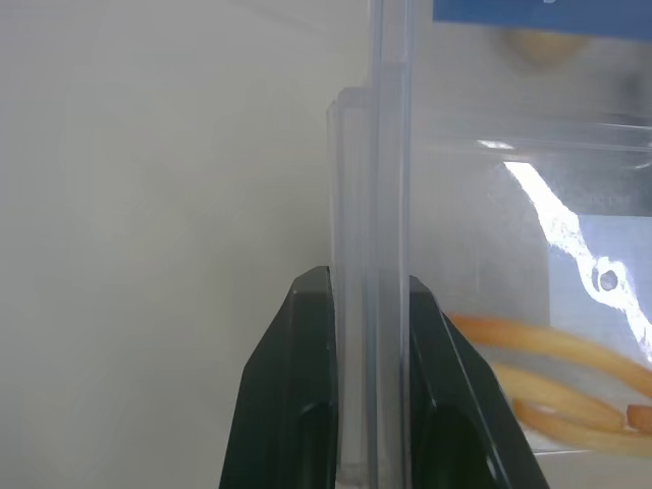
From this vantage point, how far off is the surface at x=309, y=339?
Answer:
That's 0.067 m.
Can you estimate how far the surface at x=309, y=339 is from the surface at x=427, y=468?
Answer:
It comes to 0.027 m.
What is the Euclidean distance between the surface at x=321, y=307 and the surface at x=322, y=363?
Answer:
Roughly 0.013 m.
